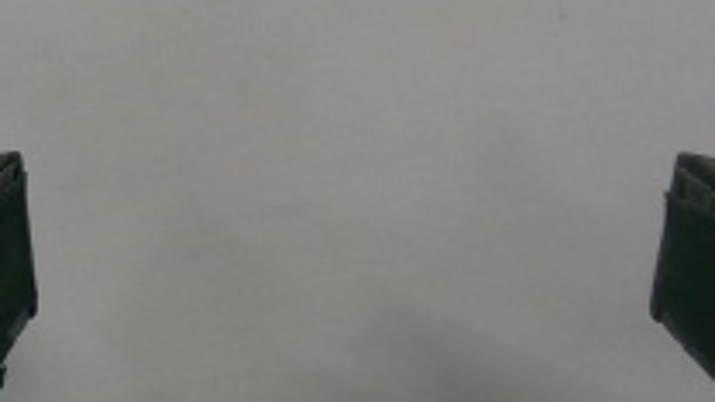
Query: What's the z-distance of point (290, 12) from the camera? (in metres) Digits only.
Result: 0.152
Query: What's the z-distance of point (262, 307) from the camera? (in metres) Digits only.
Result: 0.125
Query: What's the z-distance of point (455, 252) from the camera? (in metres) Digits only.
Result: 0.138
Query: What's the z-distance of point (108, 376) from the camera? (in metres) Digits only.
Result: 0.115
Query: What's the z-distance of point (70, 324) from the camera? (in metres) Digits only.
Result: 0.117
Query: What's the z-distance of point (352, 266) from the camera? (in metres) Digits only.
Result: 0.132
